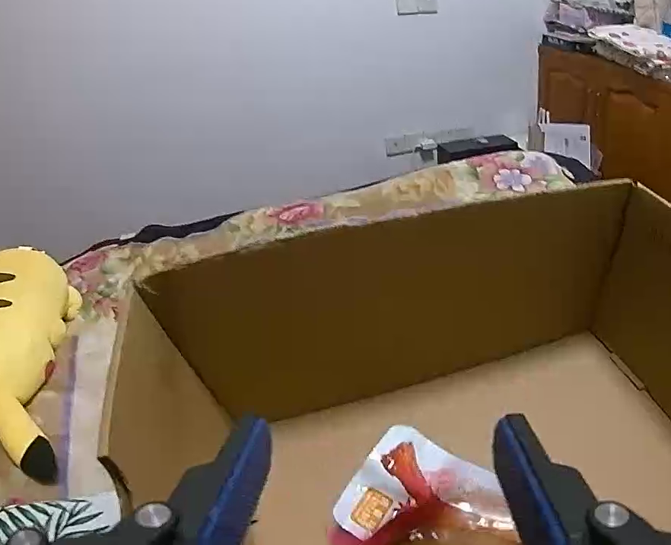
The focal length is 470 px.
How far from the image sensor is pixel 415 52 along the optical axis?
1747 mm

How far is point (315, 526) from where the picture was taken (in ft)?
0.76

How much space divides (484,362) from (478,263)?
0.280 feet

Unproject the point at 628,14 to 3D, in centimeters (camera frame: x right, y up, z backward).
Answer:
(119.1, 112.8, -147.1)

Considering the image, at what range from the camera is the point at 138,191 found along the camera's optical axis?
1.77 m

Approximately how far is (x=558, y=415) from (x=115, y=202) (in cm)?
187.1

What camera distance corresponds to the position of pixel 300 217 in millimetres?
1113

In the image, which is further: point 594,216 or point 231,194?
point 231,194

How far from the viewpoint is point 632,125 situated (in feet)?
4.66

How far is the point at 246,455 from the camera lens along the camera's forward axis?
0.10m

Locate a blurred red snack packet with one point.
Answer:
[427,527]

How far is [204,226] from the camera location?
45.01 inches

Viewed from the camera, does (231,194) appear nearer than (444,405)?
No

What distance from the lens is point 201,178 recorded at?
1819 mm

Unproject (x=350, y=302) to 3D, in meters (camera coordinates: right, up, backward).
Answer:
(0.008, -0.017, -0.259)

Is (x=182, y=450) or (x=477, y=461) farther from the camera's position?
(x=477, y=461)

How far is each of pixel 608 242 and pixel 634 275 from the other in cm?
2.9

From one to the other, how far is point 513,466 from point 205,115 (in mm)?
1808

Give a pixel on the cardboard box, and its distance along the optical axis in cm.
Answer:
[389, 284], 25.9 cm
